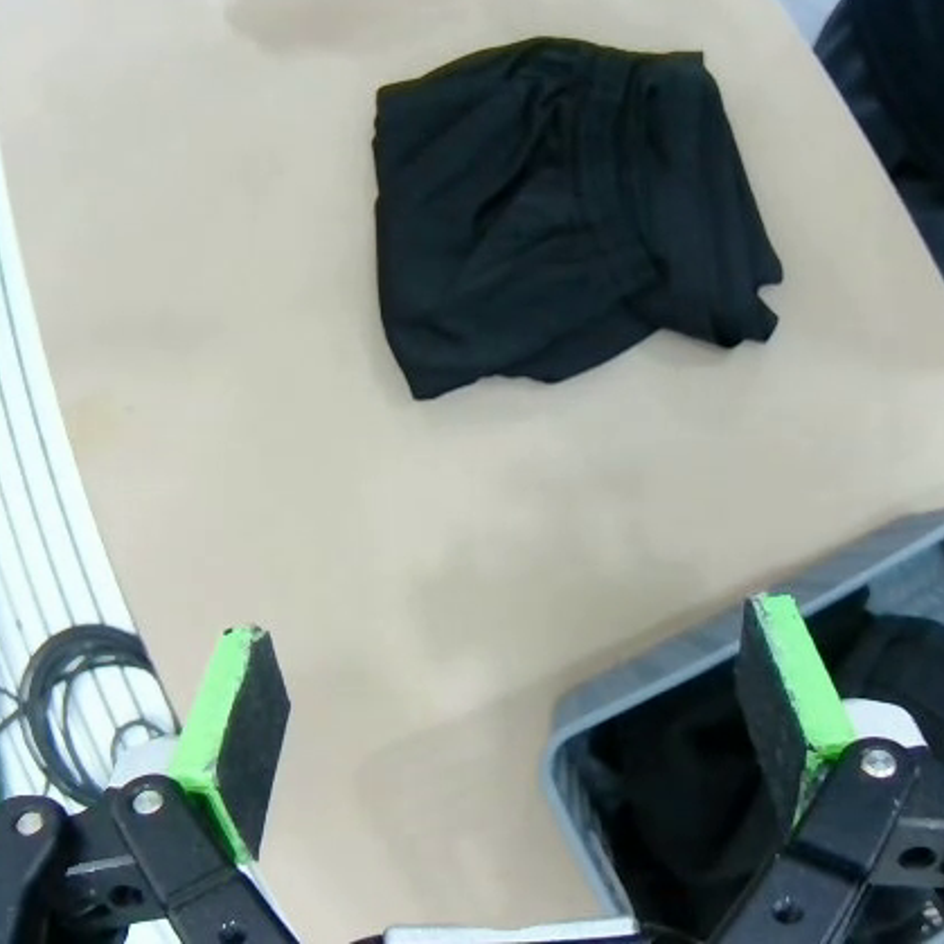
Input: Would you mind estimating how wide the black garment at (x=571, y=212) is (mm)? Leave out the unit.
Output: 239
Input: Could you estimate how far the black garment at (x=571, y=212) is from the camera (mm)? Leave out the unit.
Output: 483
